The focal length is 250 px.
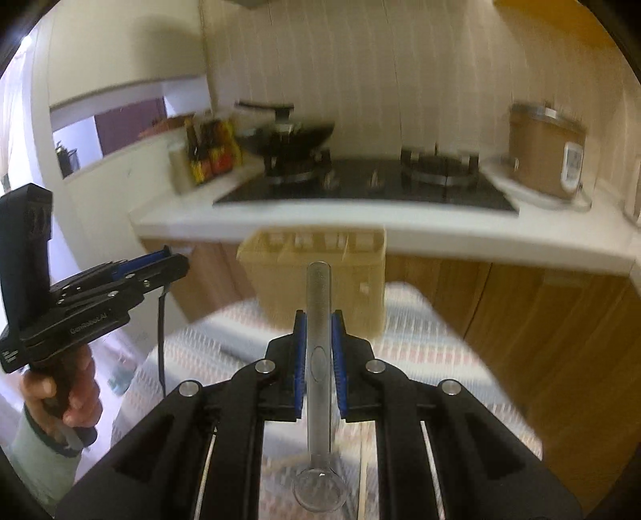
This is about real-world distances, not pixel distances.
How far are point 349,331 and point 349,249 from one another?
0.389 ft

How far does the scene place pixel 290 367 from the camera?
0.280ft

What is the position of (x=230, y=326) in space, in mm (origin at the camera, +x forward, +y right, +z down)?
(410, -158, 118)

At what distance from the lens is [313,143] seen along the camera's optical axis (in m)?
0.627

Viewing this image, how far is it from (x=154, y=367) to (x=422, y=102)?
1.074 m

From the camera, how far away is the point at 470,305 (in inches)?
17.72

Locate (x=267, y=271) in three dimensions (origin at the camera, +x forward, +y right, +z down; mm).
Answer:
(313, -67, 14)

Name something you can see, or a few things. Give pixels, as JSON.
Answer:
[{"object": "clear plastic spoon", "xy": [319, 359]}]

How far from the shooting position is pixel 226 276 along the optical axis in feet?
2.131

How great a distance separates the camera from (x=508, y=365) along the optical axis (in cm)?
50.7

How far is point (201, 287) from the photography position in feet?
2.406

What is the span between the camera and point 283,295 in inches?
13.17

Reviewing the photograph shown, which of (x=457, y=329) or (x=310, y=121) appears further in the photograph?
(x=310, y=121)

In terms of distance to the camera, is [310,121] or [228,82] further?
[228,82]

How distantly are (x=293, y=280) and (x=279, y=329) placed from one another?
0.124 meters

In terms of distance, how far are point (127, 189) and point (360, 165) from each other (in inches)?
30.55

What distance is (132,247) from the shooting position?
2.194 feet

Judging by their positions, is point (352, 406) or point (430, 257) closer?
point (352, 406)
